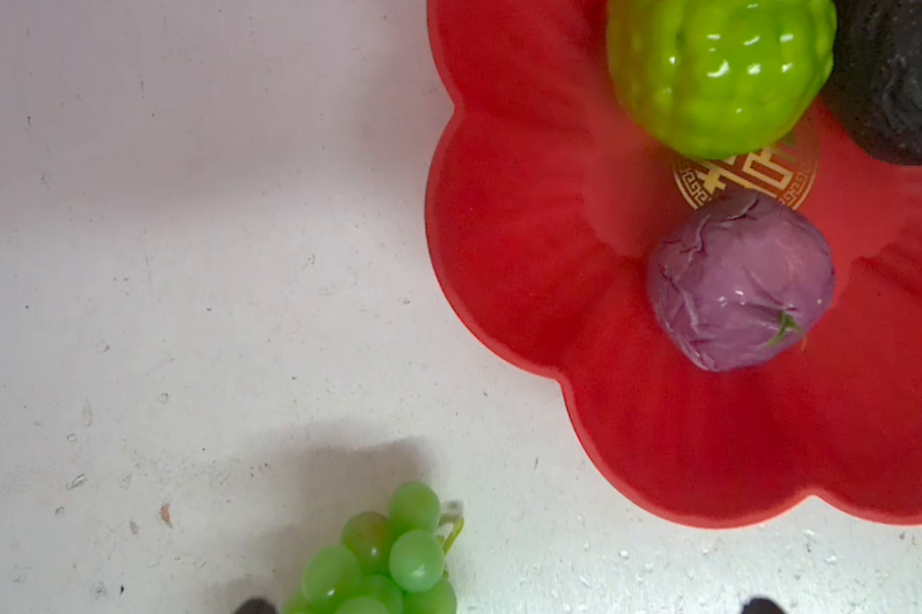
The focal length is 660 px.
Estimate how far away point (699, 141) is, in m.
0.222
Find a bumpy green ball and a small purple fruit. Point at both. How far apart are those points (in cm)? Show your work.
Bumpy green ball: pixel (720, 10), depth ≈ 20.3 cm
Small purple fruit: pixel (740, 275), depth ≈ 20.8 cm
Difference in the image plane ≈ 7.7 cm
Depth difference = 20.8 - 20.3 = 0.5 cm
Straight-line distance = sqrt(difference in the image plane^2 + depth difference^2) = sqrt(7.7^2 + 0.5^2) = 7.7 cm
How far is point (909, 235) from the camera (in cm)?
26.4
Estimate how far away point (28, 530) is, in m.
0.246
